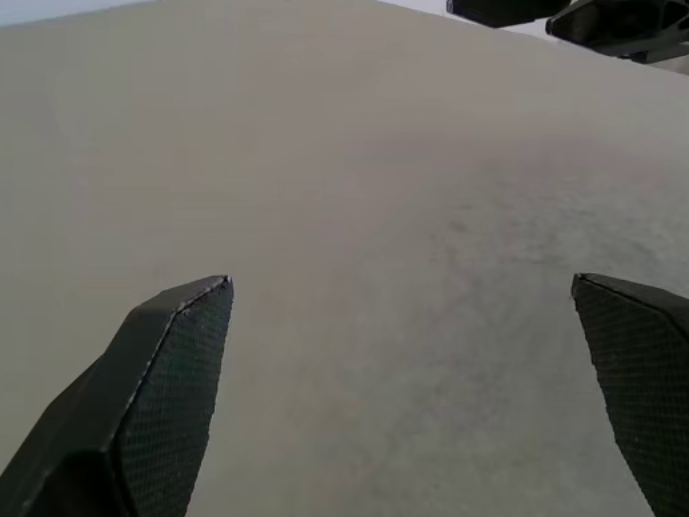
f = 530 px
Measure how far point (375,336) and point (660,16) are from each other. Answer in centimeters. Return JSON.

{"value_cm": 16.4}

Point (367,379) vs point (485,175), which is nearer the lens? Return JSON.

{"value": "point (367,379)"}

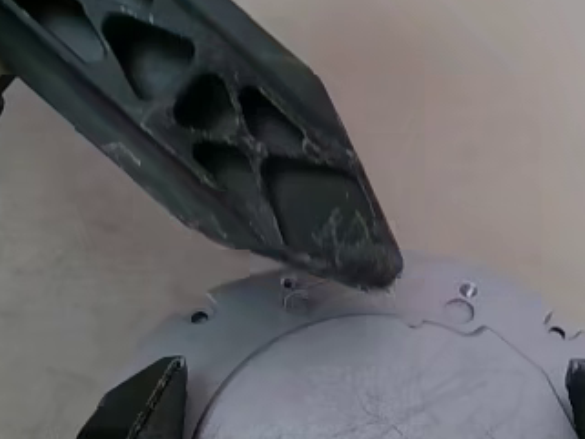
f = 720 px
Measure how far point (314,328) and point (39,51) are from each other. Answer in centimeters. Return JSON.

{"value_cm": 5.5}

Point (51,305) vs point (39,51), which is nearer the lens? Return JSON.

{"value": "point (39,51)"}

